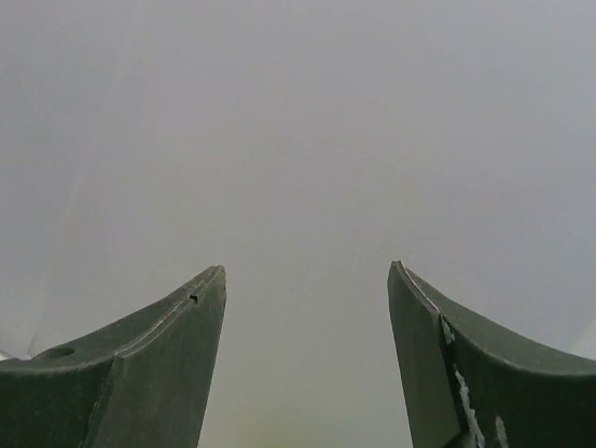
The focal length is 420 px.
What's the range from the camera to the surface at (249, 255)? Depth: 70.2 centimeters.
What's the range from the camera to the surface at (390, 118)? Depth: 61.6 centimeters.
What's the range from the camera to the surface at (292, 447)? Depth: 76.9 centimeters.
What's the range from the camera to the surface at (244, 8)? Depth: 61.9 centimeters.
